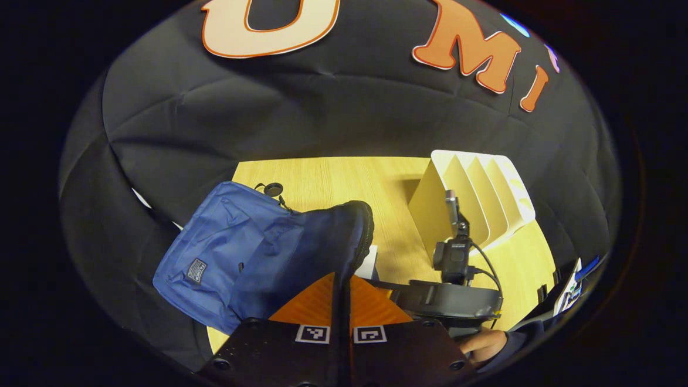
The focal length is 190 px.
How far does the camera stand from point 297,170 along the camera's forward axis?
57.3cm

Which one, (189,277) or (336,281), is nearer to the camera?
(336,281)

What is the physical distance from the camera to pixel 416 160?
25.46 inches

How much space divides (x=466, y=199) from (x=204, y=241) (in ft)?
1.83

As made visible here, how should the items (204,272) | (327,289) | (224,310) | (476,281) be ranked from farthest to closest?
(476,281), (204,272), (224,310), (327,289)

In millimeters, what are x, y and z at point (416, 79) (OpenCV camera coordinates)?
(174, -308, 345)

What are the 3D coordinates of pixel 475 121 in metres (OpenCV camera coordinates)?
(0.453, -0.281, 0.482)

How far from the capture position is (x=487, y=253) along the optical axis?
0.41 m

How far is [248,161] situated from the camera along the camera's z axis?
58.5 cm

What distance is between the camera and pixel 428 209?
0.41 m

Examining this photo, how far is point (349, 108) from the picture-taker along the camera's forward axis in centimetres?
42.6

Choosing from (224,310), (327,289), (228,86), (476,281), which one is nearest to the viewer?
(327,289)

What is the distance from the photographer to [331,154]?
59.5cm

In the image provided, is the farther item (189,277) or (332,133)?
(332,133)

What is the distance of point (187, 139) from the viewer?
1.209ft

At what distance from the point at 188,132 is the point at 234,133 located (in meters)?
0.14

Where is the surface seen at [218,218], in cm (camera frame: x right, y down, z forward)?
(-24.6, 5.4, 30.7)

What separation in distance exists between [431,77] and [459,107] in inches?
6.26

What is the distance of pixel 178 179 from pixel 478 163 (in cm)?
89.8

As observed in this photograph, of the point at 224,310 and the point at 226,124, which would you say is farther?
the point at 226,124

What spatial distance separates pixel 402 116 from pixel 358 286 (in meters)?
0.49

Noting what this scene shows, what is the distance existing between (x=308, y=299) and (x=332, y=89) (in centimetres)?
43.7

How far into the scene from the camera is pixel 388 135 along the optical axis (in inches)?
20.88
